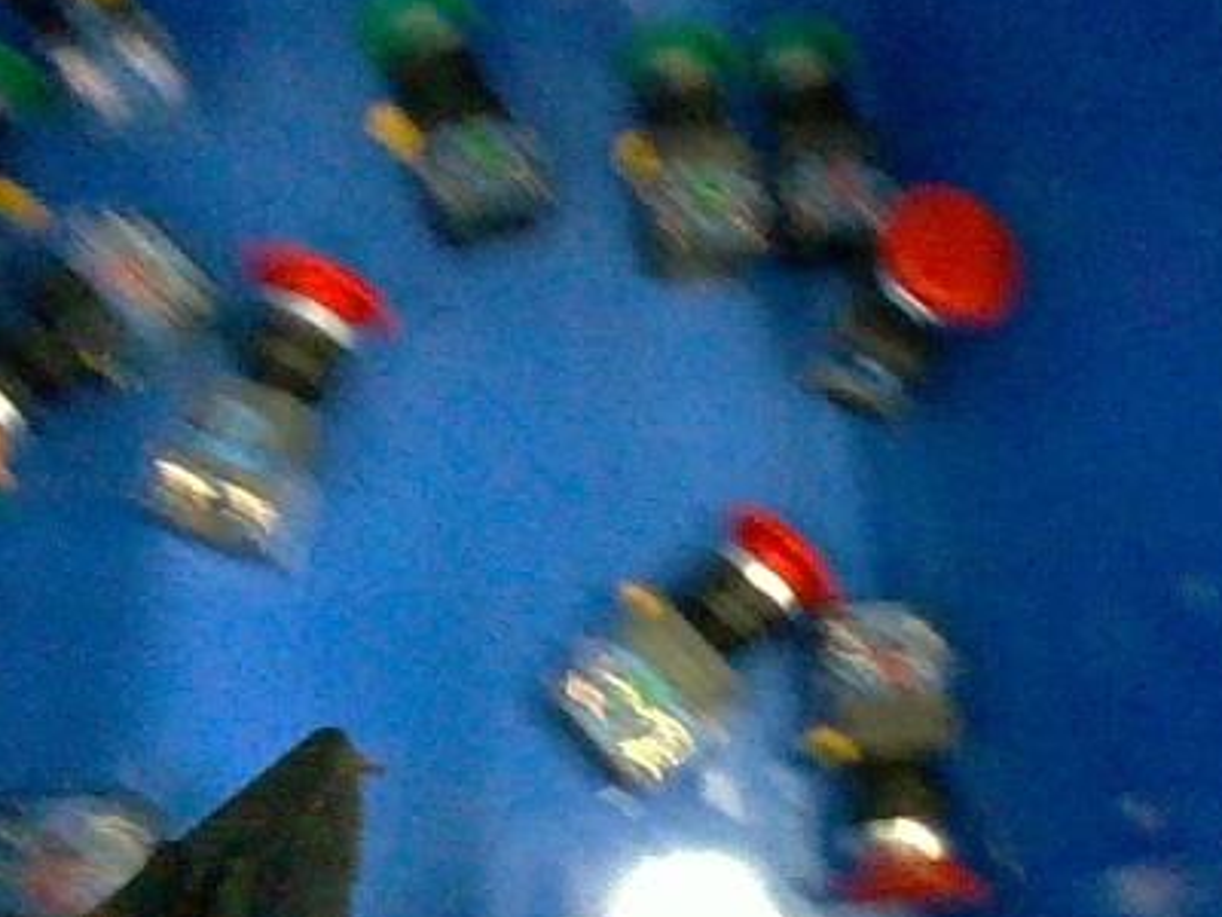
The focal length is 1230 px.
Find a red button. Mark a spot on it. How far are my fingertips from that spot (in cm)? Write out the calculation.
Where the fingertips would meet: at (832, 746), depth ≈ 10.2 cm
Red button: at (951, 252), depth ≈ 32.2 cm
Ahead = object depth - fingertip depth = 32.2 - 10.2 = 22.0 cm
Right of the fingertips ≈ 5.1 cm
Down from the fingertips ≈ -8.4 cm
Straight-line distance = √(ahead² + right² + down²) = √(22.0² + 5.1² + (-8.4)²) = 24.1 cm
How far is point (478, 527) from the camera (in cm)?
34.4
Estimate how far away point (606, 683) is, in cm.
30.9
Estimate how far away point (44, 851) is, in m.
0.27
